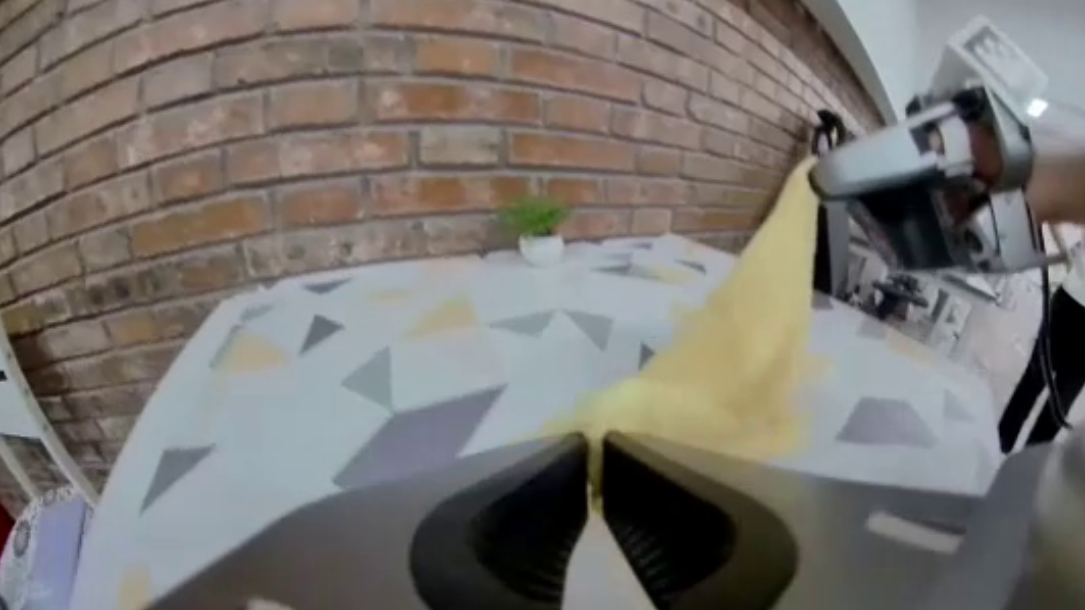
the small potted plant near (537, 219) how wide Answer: 74 mm
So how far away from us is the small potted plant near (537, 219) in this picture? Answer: 394 mm
